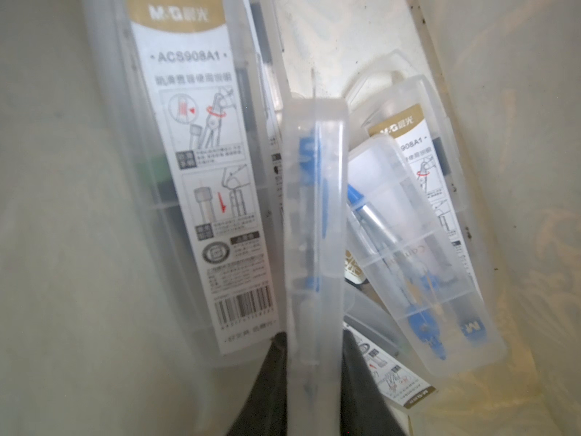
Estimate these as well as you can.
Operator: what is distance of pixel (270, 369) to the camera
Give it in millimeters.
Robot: Its depth is about 81 millimeters.
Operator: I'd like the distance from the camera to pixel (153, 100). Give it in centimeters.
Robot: 8.2 centimeters, roughly.
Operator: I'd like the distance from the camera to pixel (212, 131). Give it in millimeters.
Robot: The depth is 88 millimeters.
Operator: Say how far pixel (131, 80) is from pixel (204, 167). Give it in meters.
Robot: Approximately 0.033 meters.
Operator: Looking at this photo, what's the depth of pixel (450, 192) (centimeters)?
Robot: Estimated at 13.1 centimeters.
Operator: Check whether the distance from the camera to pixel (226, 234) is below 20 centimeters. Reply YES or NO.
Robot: YES
